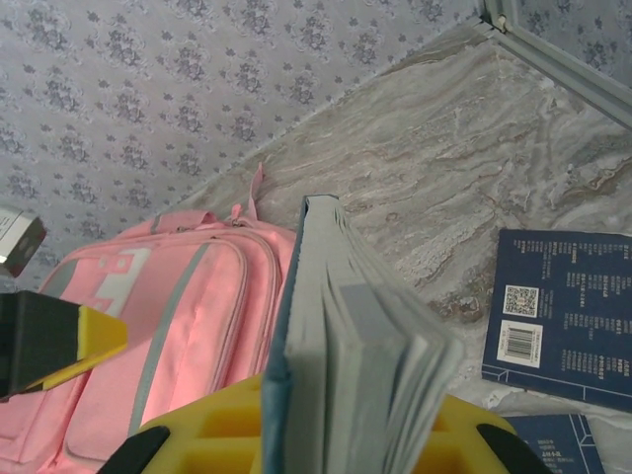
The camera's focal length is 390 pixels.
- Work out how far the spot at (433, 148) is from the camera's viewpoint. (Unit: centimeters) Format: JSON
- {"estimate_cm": 46.7}
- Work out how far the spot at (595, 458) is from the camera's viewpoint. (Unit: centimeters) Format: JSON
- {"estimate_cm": 24.7}
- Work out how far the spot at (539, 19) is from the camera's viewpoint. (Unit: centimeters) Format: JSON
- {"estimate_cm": 52.5}
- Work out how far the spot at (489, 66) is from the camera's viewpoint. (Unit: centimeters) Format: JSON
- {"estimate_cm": 49.7}
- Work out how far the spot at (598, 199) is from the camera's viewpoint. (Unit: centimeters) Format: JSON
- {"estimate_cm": 34.1}
